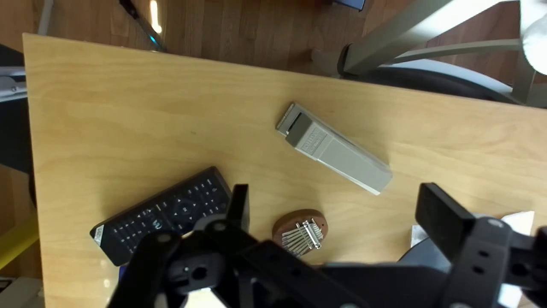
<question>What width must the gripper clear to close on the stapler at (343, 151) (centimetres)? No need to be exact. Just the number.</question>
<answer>3</answer>
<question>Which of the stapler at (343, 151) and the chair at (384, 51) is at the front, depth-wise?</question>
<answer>stapler</answer>
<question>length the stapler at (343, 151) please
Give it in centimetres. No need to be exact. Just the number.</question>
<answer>14</answer>
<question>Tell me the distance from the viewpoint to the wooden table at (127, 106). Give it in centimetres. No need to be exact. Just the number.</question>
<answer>34</answer>
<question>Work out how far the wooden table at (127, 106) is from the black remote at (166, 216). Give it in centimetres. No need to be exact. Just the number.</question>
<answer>13</answer>
